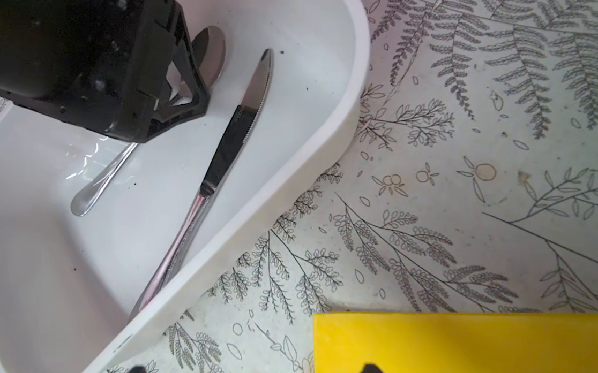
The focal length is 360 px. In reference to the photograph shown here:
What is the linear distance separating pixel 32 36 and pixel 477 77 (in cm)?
19.9

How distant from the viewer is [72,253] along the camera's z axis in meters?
0.24

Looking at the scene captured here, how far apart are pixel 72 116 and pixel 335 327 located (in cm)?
15.1

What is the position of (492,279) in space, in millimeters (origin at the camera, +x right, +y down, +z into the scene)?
(86, 39, 177)

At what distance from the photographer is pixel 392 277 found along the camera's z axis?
18.8 centimetres

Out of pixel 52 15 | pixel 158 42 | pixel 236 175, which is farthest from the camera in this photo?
pixel 236 175

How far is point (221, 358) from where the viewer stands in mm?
203

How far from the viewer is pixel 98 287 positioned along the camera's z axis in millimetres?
230

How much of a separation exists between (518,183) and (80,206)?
0.893ft

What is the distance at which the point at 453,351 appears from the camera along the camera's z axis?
0.567ft

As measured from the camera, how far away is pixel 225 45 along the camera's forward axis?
0.24 m

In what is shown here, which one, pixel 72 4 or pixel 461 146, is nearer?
pixel 72 4

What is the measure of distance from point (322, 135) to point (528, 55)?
4.68 inches

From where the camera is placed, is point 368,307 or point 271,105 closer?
point 368,307

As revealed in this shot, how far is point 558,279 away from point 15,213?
1.030ft

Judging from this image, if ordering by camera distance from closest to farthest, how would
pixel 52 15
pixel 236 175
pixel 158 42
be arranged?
pixel 52 15 < pixel 158 42 < pixel 236 175

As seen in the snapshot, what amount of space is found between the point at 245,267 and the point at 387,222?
8.2 cm

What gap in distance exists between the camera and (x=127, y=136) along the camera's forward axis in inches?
5.41

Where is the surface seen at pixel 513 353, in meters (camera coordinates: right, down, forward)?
(0.089, 0.066, 0.167)

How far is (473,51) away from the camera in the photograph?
0.20 meters

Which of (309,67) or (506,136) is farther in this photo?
(309,67)

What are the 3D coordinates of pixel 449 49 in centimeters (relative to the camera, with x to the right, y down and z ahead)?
(7.8, -6.8, 20.3)

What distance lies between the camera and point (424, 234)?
0.617 feet
